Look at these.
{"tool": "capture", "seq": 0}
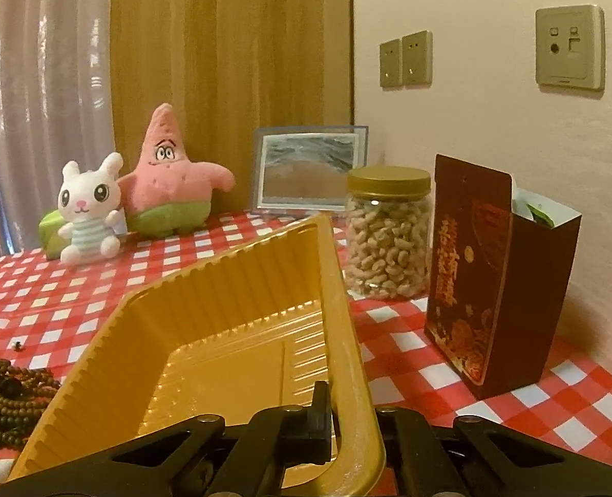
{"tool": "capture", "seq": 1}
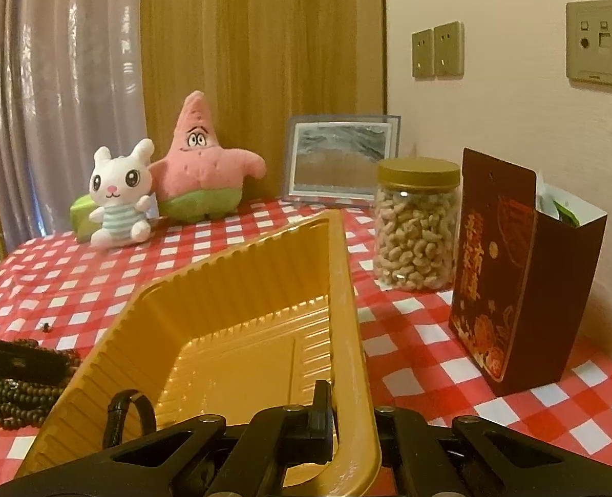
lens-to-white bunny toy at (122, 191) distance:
586 millimeters
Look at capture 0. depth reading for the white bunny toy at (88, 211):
559 millimeters
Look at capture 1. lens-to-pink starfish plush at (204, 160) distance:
647 millimeters
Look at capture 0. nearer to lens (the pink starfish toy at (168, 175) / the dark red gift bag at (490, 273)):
the dark red gift bag
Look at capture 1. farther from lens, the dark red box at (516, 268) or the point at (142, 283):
the point at (142, 283)
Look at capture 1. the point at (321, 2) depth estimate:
669 millimeters
